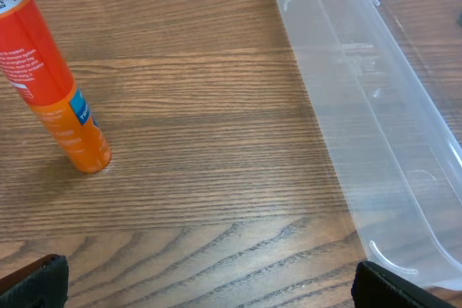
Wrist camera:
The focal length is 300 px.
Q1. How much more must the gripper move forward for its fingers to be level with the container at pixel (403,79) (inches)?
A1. 7.8

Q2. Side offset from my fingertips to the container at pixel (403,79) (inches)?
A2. 6.7 right

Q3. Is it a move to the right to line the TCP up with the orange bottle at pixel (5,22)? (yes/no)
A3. no

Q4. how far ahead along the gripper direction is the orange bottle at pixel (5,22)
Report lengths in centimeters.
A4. 6.1

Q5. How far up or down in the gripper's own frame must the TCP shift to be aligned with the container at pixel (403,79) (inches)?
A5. 1.0 up

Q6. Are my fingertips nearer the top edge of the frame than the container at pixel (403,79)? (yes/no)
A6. no

